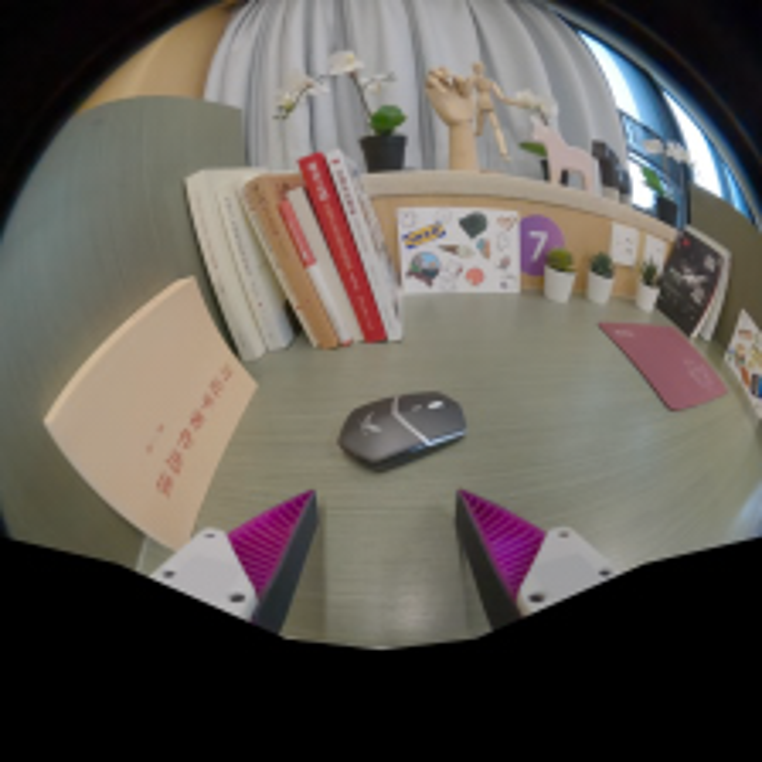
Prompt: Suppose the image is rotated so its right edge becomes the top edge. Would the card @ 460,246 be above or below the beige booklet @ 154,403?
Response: above

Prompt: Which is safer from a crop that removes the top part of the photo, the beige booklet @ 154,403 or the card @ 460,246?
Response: the beige booklet

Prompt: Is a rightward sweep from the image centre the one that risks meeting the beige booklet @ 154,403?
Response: no

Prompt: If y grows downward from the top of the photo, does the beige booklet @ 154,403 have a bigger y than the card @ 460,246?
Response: yes

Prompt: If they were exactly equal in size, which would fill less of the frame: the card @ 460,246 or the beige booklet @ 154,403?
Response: the card

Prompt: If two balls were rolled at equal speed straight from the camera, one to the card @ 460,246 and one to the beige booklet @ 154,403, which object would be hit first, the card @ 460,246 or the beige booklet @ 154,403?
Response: the beige booklet

